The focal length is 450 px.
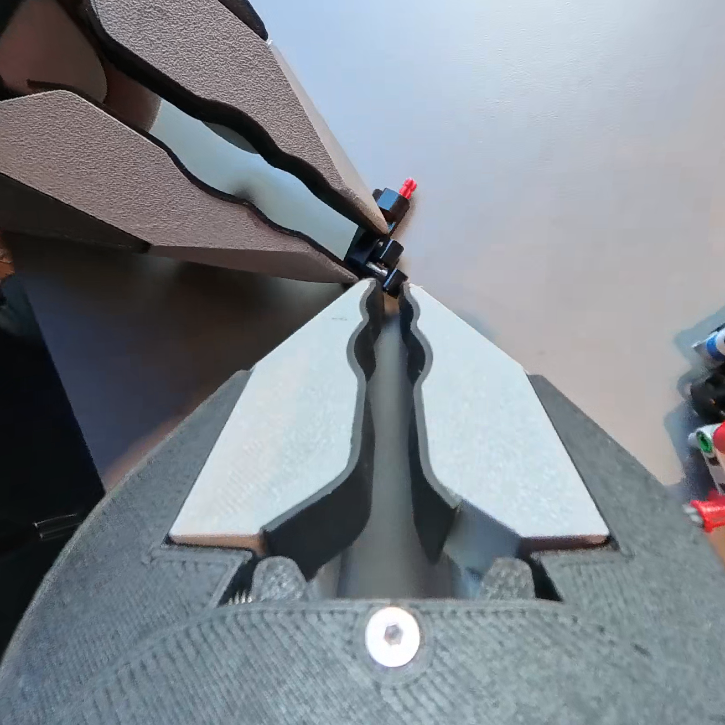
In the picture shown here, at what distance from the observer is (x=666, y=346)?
129 mm

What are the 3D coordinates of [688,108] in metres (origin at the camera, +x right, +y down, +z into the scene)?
(0.111, -0.087, 0.138)

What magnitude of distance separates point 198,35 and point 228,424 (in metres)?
0.099

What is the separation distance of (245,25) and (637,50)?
0.444ft

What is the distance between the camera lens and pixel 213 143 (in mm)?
184

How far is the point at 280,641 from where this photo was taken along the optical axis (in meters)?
0.053

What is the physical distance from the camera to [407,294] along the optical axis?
0.124 metres

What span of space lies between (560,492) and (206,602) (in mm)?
53

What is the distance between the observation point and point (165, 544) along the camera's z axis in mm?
67

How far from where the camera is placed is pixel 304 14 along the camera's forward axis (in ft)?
0.606

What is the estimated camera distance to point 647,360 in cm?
13.0

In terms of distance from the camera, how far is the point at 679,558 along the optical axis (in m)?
0.061

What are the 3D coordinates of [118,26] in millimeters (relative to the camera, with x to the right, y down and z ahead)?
(-57, -80, 104)

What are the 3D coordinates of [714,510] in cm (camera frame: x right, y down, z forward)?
(8.5, 3.5, 10.5)

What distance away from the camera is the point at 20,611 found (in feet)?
0.554

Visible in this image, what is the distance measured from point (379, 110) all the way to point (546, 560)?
16.6 cm
